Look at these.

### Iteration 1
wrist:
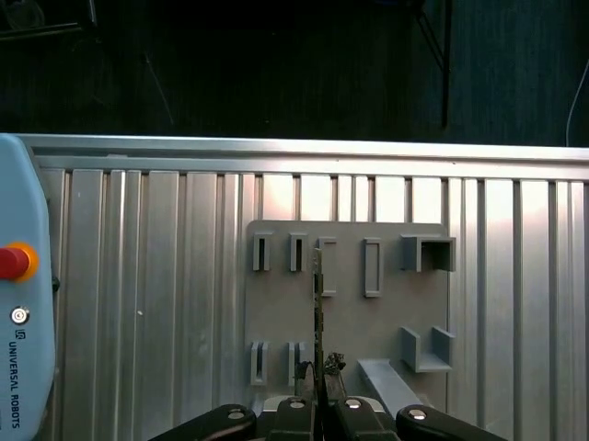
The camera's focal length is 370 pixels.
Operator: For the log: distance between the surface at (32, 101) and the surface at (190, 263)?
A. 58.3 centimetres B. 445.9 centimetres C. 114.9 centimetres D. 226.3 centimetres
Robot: C
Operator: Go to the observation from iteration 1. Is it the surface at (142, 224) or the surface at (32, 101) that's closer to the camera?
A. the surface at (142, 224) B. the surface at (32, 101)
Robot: A

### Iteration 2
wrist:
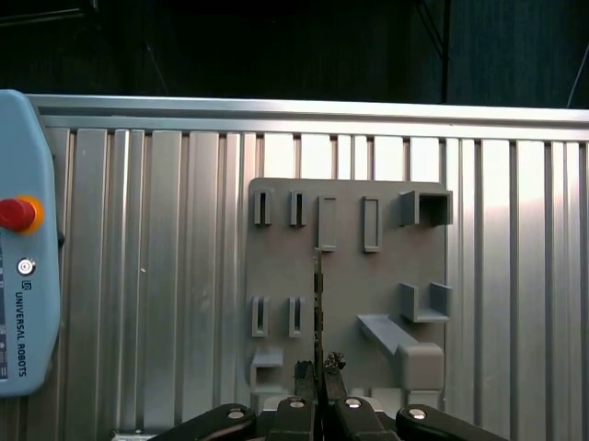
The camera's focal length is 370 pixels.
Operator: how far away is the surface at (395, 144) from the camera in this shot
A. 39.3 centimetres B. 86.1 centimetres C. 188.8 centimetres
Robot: A
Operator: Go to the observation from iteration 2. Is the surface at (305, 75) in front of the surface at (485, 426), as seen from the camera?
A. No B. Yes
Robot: A

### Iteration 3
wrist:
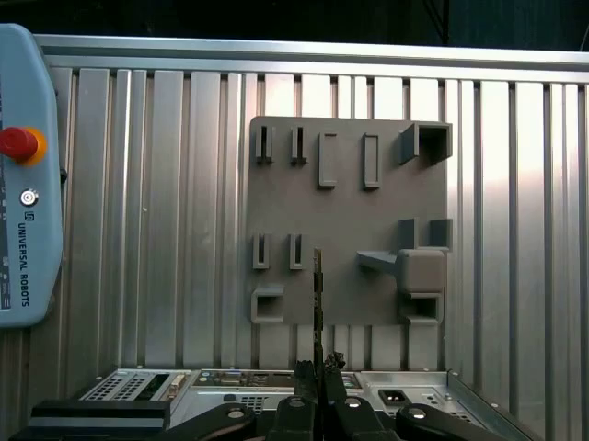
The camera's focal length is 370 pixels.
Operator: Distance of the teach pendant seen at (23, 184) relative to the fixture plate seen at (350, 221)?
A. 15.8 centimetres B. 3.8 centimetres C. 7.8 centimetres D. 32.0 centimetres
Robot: D
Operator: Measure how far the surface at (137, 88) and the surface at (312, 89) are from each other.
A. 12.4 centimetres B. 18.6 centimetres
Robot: B
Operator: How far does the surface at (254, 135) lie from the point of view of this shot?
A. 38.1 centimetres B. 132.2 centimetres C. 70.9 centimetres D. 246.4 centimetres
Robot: A
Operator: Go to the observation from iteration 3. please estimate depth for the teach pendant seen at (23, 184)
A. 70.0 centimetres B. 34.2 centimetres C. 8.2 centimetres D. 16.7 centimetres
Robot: B
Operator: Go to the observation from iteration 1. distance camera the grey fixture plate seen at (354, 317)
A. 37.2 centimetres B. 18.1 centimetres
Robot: A
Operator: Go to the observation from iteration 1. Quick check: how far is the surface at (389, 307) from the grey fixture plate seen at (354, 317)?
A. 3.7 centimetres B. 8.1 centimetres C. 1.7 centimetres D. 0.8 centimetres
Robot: A
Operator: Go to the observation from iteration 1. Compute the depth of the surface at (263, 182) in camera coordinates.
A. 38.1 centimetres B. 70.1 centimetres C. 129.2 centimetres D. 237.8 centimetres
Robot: A
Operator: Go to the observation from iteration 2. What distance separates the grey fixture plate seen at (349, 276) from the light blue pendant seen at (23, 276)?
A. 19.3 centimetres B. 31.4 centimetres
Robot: B
